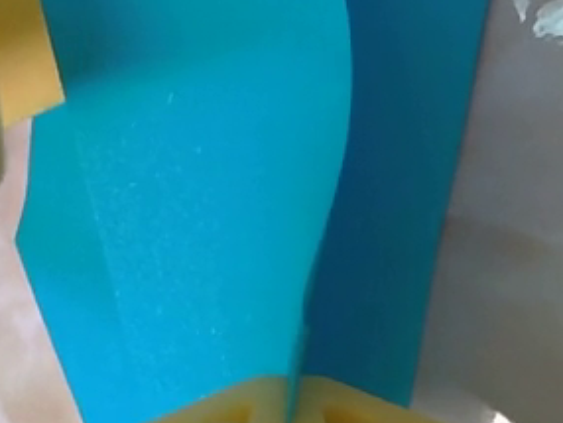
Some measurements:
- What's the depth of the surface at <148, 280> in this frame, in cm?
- 12.5 cm
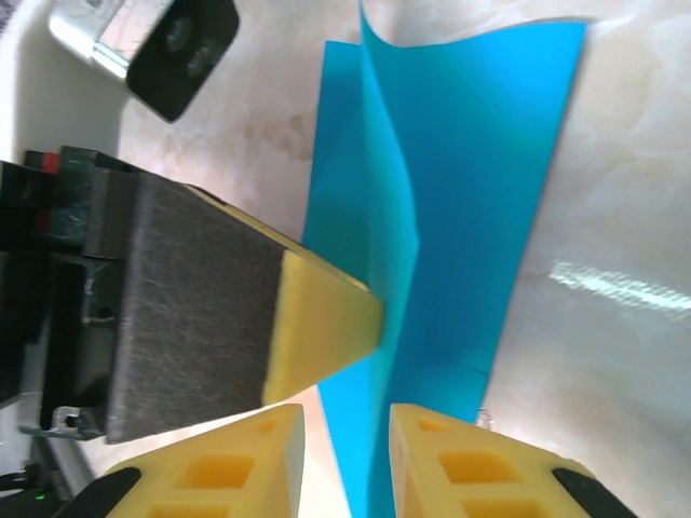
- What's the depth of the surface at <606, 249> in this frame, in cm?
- 10.6 cm
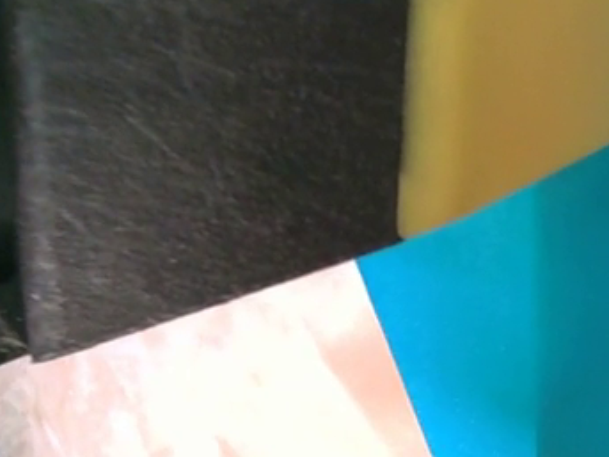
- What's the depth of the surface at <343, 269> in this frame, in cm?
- 14.0 cm
